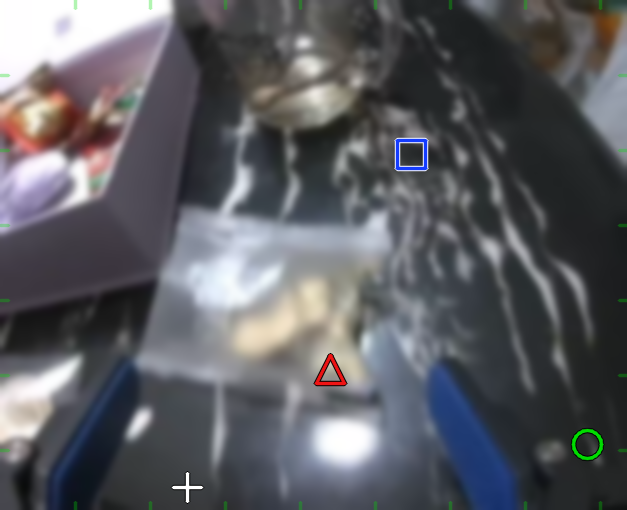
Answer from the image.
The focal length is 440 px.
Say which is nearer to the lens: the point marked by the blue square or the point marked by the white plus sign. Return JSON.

{"answer": "point marked by the white plus sign"}

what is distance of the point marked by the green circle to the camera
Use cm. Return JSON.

{"answer_cm": 11.8}

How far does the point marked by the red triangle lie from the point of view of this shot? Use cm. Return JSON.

{"answer_cm": 14.8}

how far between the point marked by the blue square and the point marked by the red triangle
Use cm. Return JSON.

{"answer_cm": 12.7}

